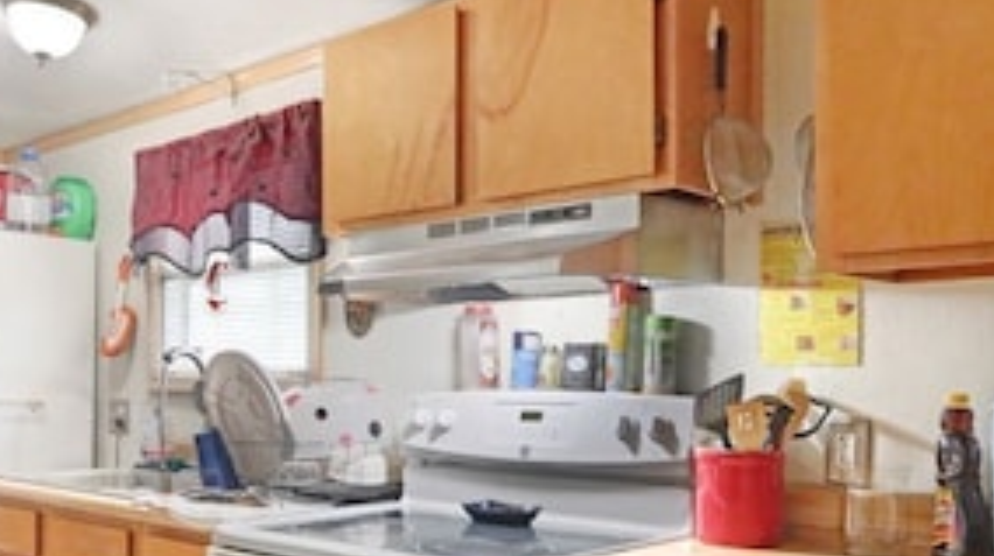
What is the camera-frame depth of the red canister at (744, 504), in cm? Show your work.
Edges: (737, 448), (737, 549)
Actual size parallel to the image plane ≈ 18.5 cm
Size in the image = 549 − 448 = 101 px
Focal length ≈ 990 px
Depth = focal length × actual size / size in the image = 990 × 18.5 / 101 = 181.3 cm
